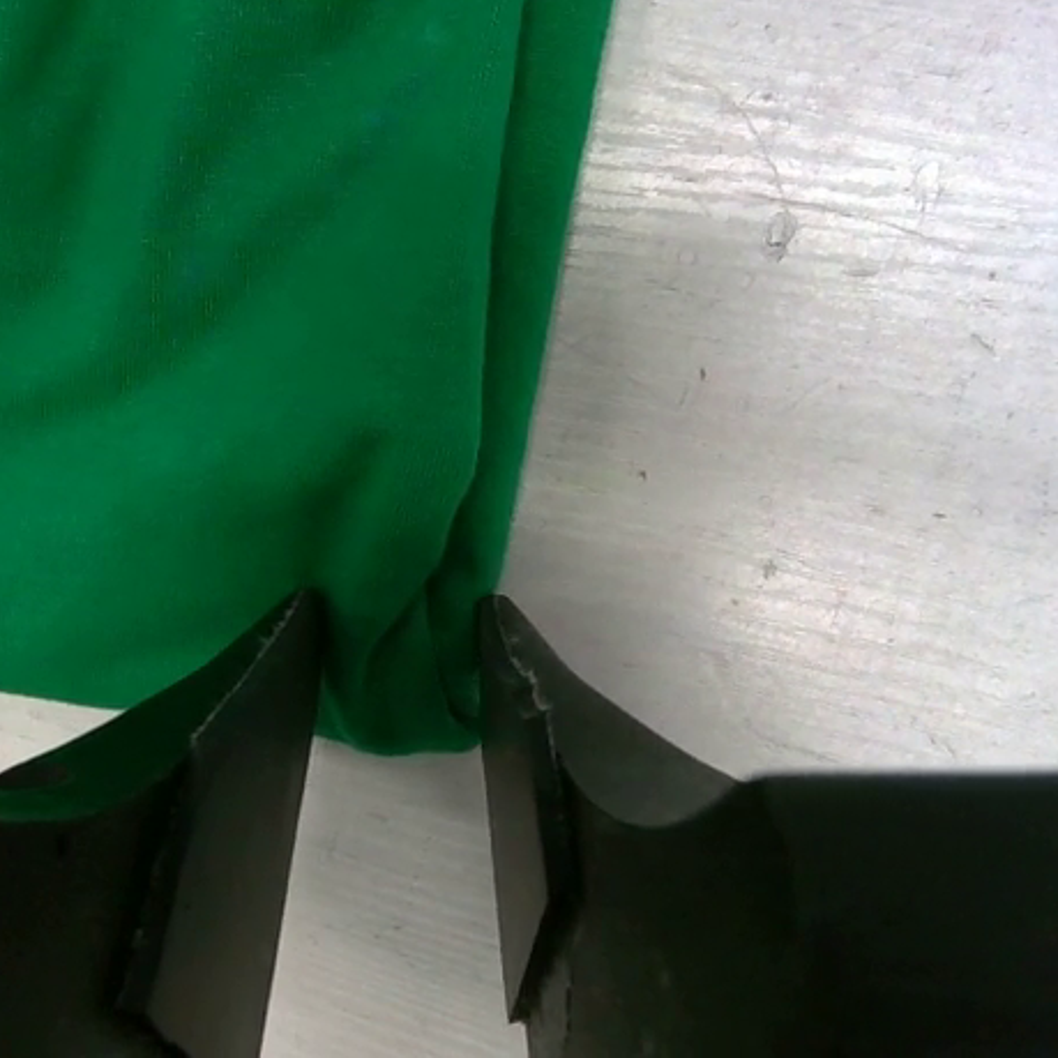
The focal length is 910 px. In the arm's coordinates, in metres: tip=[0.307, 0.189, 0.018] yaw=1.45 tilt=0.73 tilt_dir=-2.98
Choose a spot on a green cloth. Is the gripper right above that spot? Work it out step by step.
Green cloth: at (130, 273)
Spot straight below the gripper: (398, 618)
Gap right in the picture ≈ -0.041 m
Gap up in the picture ≈ 0.055 m
Picture right, in the arm's axes = (cos(yaw), sin(yaw)) = (cos(1.45), sin(1.45)) = (0.121, 0.993)
Picture up, in the arm's axes = (-sin(yaw), cos(yaw)) = (-0.993, 0.121)
Move = gap right × picture right + gap up × picture up = -0.041 × (0.121, 0.993) + 0.055 × (-0.993, 0.121) = (-0.060, -0.034) m
Target = tip + move = (0.307, 0.189) + (-0.060, -0.034) = (0.247, 0.155) m
Length of the move = √((-0.060)² + (-0.034)²) = 0.069 m
Lined up (within 0.02 m)? 0.069 ≥ 0.02, so no
